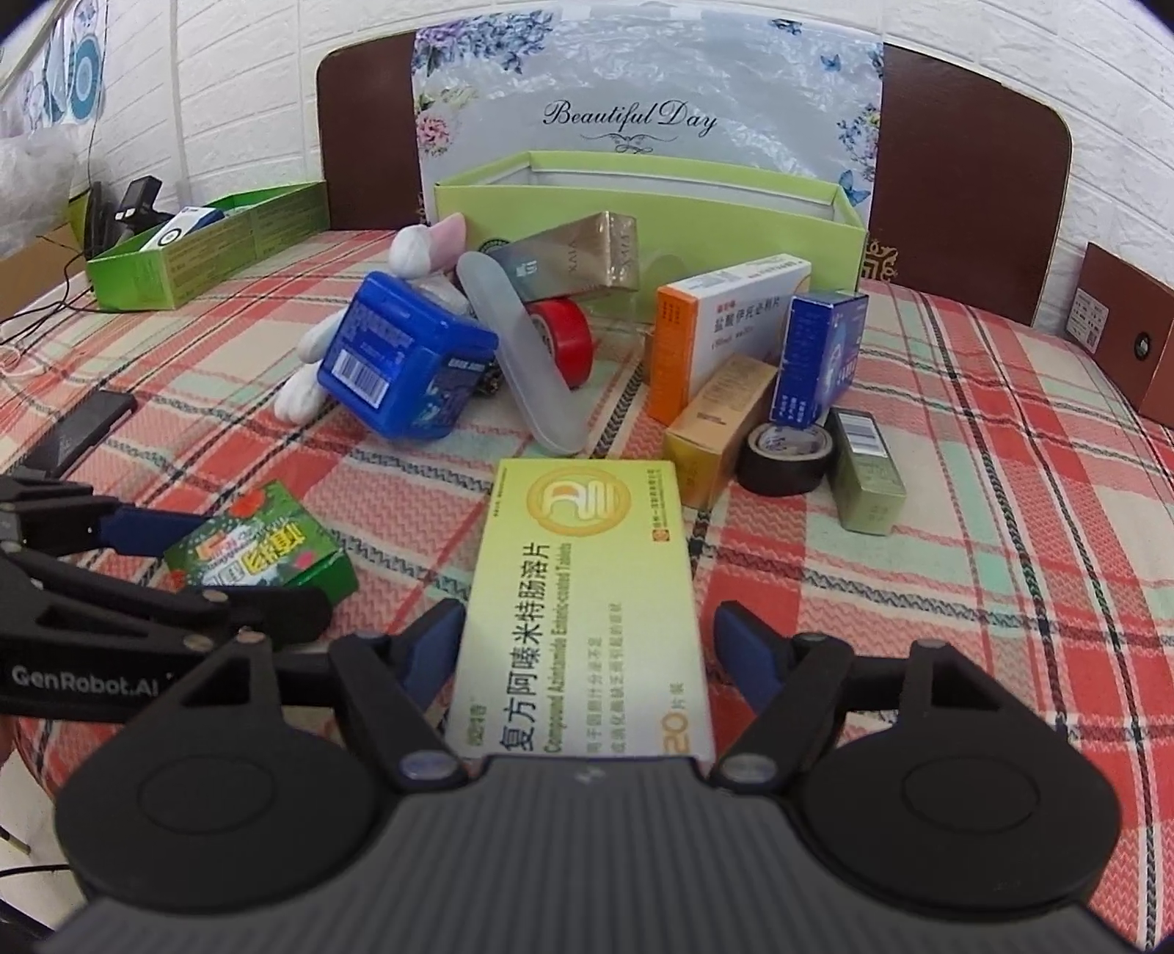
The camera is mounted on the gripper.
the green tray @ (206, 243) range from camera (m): 0.436
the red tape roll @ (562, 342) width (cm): 2.3
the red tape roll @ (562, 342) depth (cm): 25.7
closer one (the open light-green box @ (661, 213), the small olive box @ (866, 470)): small olive box
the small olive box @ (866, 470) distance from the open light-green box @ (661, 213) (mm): 189
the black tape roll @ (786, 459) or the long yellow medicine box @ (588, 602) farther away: black tape roll
